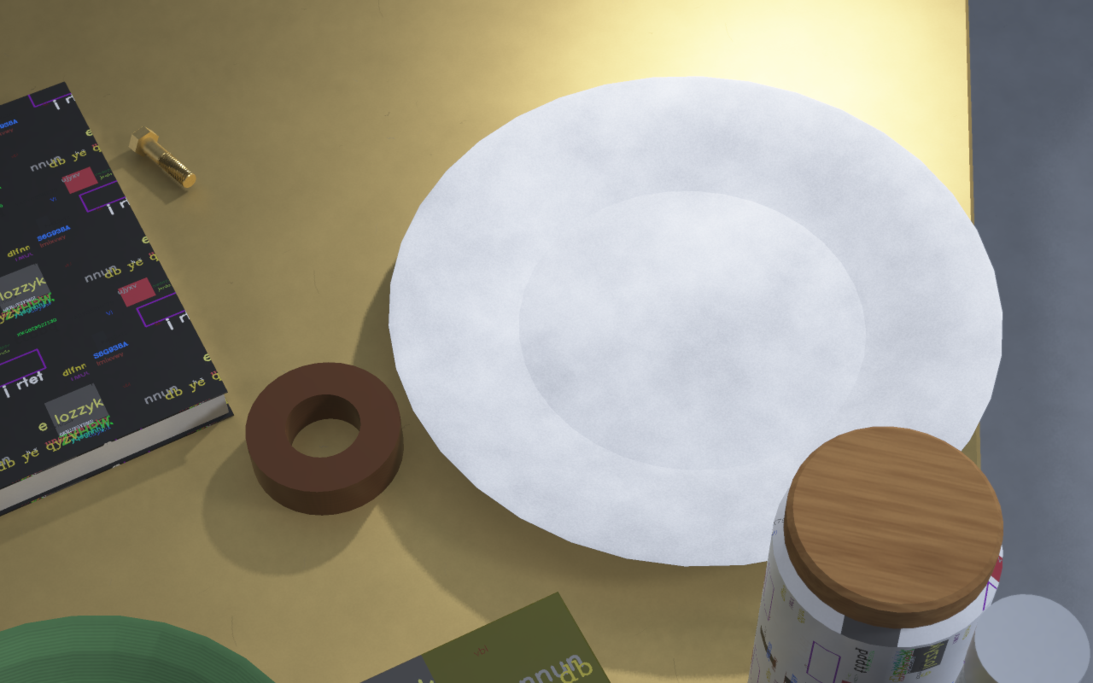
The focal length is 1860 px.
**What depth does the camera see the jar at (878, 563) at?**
59.3 cm

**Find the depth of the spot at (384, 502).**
78.8 cm

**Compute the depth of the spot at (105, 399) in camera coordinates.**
79.9 cm

